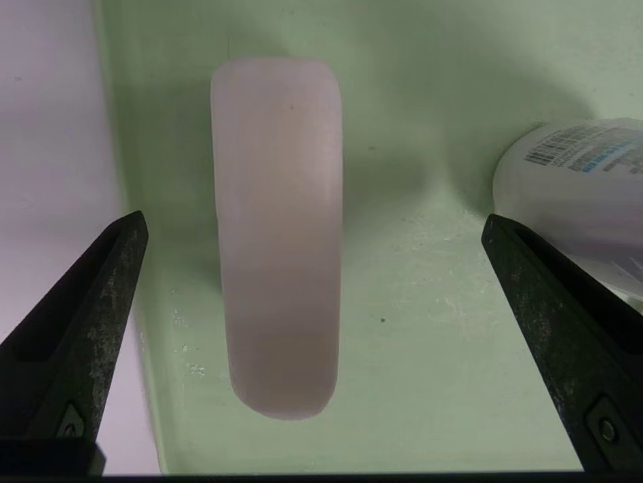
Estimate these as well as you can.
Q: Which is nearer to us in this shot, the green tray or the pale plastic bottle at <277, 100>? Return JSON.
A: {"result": "pale plastic bottle"}
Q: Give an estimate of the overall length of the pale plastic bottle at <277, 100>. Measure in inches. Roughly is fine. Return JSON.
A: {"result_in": 3}
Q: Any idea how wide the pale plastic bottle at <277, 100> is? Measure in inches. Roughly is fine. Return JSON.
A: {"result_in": 1}
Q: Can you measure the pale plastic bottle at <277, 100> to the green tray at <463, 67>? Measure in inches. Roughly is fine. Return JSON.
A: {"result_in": 3}
